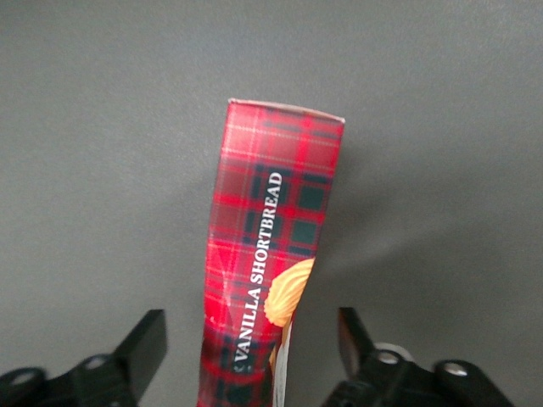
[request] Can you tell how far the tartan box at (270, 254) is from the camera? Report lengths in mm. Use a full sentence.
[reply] The camera sees the tartan box at (270, 254) at a depth of 123 millimetres.
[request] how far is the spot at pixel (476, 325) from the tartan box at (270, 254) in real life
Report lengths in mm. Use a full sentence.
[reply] The straight-line distance between the tartan box at (270, 254) and the spot at pixel (476, 325) is 171 millimetres.
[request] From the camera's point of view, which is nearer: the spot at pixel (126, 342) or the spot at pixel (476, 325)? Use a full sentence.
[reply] Of the spot at pixel (126, 342) and the spot at pixel (476, 325), the camera is closer to the spot at pixel (126, 342).
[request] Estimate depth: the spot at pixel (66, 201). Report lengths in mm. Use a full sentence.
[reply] The camera sees the spot at pixel (66, 201) at a depth of 218 millimetres.
